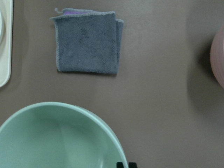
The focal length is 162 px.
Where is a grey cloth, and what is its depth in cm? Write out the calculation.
Location: (88, 42)
Endpoints: (55, 39), (120, 42)
Size in pixels = sqrt((120 - 55)**2 + (42 - 39)**2) = 65 px
Real size ~ 12.9 cm
Distance = focal length * real size / size in pixels = 162 * 12.9 / 65 = 32.2 cm
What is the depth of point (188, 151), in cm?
32.6
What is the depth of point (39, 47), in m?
0.333
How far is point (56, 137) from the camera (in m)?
0.202
